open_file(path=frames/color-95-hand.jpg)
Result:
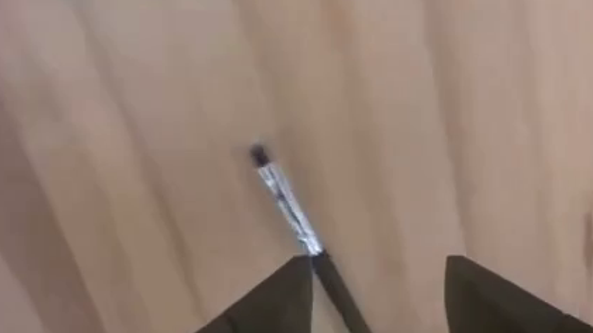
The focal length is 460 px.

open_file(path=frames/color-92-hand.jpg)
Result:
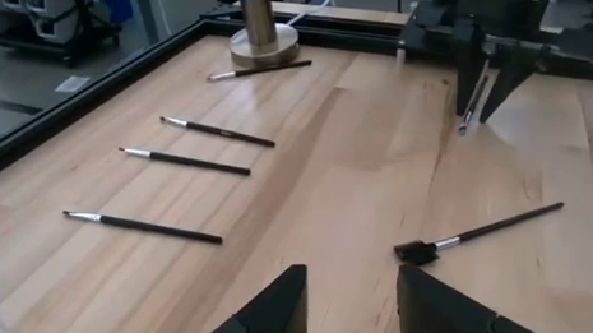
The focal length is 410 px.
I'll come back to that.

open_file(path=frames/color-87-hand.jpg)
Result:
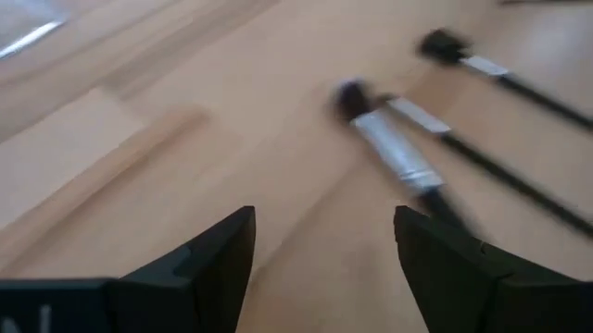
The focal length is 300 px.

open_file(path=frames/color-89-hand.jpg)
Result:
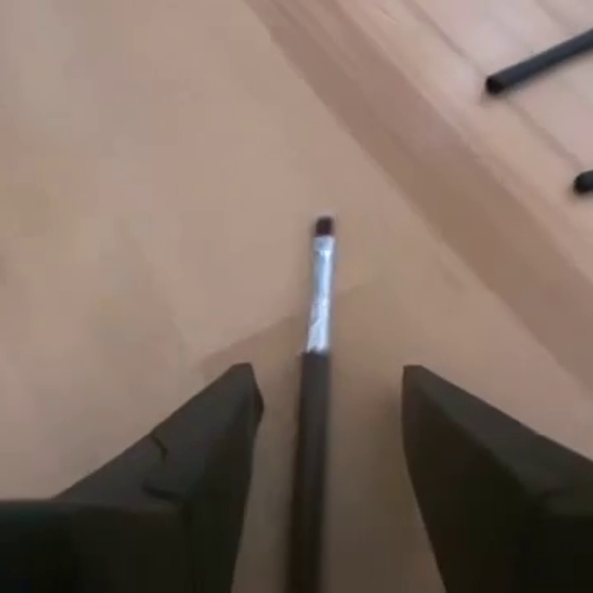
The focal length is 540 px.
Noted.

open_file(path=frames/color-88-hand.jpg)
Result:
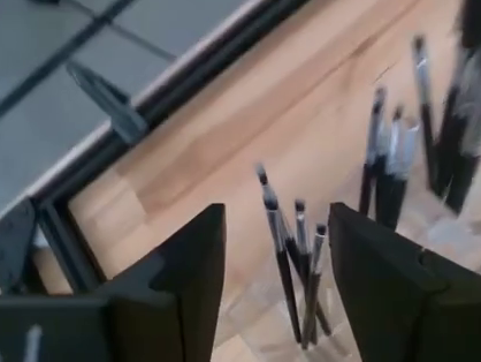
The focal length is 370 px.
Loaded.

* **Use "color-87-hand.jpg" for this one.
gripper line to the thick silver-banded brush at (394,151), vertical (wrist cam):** 12 mm up
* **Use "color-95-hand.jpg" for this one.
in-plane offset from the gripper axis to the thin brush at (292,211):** 24 mm to the left / 4 mm up
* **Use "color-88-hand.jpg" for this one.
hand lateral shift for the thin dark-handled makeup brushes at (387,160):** 63 mm to the right
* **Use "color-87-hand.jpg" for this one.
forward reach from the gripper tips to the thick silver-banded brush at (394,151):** 49 mm
